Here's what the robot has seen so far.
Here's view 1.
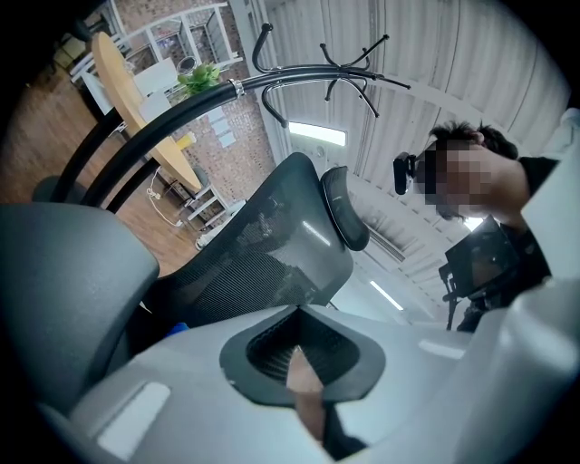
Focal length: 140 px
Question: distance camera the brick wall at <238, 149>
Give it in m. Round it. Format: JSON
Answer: {"answer_m": 2.5}

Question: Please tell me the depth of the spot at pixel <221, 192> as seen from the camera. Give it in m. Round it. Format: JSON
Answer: {"answer_m": 2.8}

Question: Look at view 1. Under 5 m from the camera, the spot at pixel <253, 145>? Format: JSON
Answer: {"answer": true}

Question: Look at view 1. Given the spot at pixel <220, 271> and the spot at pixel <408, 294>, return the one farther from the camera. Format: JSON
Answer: {"answer": "spot at pixel <408, 294>"}

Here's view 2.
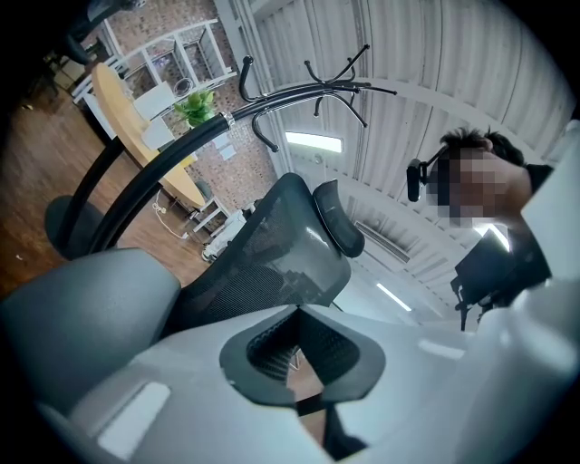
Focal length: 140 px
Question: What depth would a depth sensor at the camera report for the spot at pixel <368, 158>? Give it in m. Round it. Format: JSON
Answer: {"answer_m": 1.9}

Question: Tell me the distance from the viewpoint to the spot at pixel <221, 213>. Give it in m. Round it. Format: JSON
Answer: {"answer_m": 2.8}

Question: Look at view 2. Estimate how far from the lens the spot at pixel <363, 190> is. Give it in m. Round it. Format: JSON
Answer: {"answer_m": 2.3}

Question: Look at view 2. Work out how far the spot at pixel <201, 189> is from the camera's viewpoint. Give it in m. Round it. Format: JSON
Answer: {"answer_m": 2.2}

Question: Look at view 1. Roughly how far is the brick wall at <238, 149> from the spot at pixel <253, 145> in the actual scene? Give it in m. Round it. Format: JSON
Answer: {"answer_m": 0.4}

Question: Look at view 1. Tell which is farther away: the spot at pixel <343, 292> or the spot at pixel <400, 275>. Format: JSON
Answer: {"answer": "spot at pixel <343, 292>"}

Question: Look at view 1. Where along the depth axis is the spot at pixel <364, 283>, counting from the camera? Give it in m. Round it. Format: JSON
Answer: {"answer_m": 3.7}

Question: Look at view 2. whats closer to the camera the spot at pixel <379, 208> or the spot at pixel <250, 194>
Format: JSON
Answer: {"answer": "spot at pixel <379, 208>"}

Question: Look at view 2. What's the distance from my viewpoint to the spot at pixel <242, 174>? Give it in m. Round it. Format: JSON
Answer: {"answer_m": 2.9}

